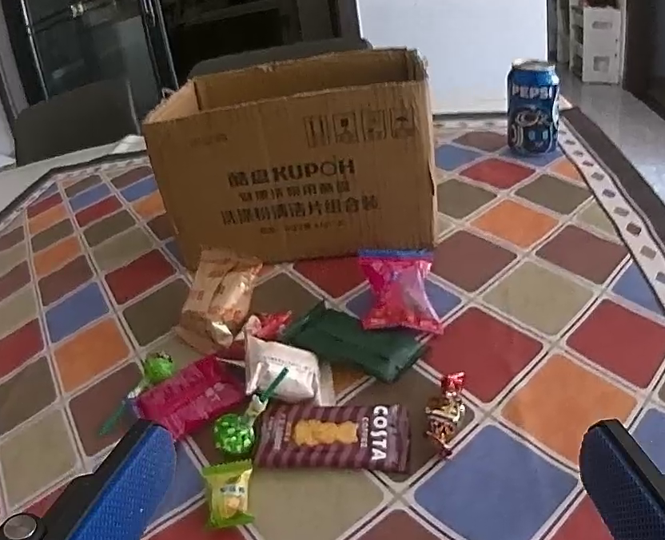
Prompt: ok so pixel (28, 264) and pixel (10, 114), which one is further away from the camera in this shot
Response: pixel (10, 114)

Prompt: Which is the closer of the two, pixel (656, 136) or pixel (275, 228)?
Response: pixel (275, 228)

Prompt: How far is pixel (144, 446) from where the picture was taken?
Response: approximately 3.8 inches

Prompt: Is pixel (129, 494) nearer to the point the photo was taken from than pixel (155, 526)?
Response: yes

Prompt: How much distance lies between pixel (10, 114) and pixel (275, 228), point to point?
Response: approximately 79.4 inches

Prompt: Let me check the distance from pixel (656, 136) to pixel (28, 264).
Response: approximately 114.2 inches

